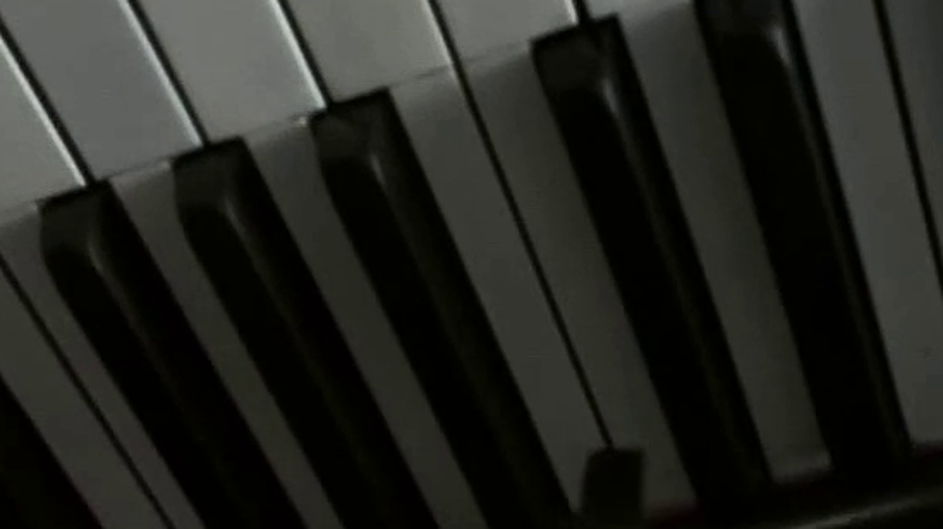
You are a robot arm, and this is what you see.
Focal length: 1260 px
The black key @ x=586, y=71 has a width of 15 mm.
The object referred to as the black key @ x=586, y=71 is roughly 94 mm long.
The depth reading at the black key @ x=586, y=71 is 201 mm.
